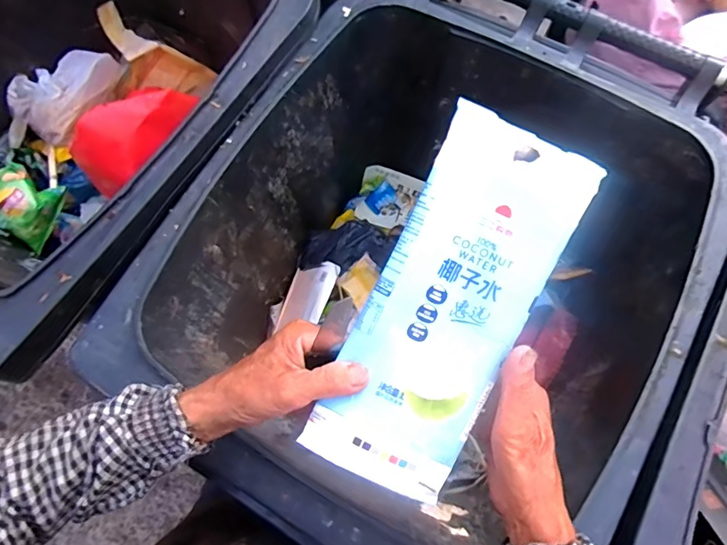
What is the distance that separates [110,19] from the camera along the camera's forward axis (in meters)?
0.86

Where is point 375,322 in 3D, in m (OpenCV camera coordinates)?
(0.009, 0.039, 0.364)

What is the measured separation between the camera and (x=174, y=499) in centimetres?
123.1

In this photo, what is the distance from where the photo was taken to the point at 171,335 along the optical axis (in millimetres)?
564

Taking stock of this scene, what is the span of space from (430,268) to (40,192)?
2.502 ft

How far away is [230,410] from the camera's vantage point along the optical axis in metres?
0.36

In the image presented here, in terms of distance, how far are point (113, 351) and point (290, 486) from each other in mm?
231

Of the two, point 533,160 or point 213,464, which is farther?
point 213,464

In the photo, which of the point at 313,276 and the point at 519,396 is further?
the point at 313,276

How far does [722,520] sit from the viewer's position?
0.59 metres

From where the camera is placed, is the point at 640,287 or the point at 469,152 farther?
the point at 640,287

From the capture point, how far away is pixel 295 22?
0.59 m

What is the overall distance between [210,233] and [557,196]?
415 millimetres

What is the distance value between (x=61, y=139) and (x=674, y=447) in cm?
101.0

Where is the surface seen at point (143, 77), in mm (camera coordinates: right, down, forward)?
(-427, -379, 919)

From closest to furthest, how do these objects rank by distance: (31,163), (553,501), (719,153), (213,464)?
(553,501) → (213,464) → (719,153) → (31,163)

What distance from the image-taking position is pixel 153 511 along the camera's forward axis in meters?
1.21

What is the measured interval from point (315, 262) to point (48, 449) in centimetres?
62.5

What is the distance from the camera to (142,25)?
89.0 centimetres

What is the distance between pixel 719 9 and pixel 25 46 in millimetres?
1407

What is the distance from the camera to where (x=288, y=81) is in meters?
0.59

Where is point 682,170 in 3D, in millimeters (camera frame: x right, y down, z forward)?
(384, -122, 570)

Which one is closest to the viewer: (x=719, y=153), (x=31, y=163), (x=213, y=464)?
(x=213, y=464)
